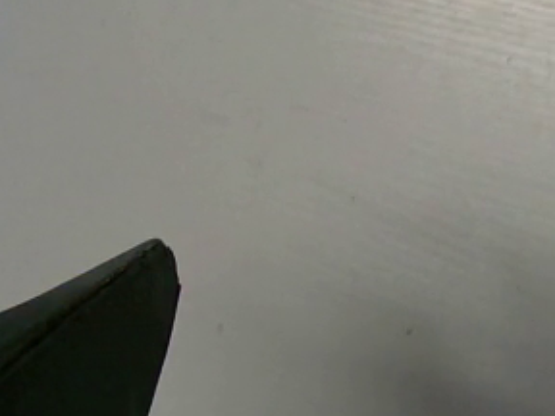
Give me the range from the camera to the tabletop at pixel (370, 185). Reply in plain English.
From where the picture was taken, the tabletop at pixel (370, 185) is about 26.5 cm away.
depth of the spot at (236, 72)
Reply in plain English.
In camera coordinates, the spot at (236, 72) has a depth of 28.0 cm.
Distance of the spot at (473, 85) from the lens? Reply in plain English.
The depth at the spot at (473, 85) is 24.9 cm.
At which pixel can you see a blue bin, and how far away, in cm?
No blue bin in view, so I can't say.
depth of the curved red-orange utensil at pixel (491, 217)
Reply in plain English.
I can't spot any curved red-orange utensil.
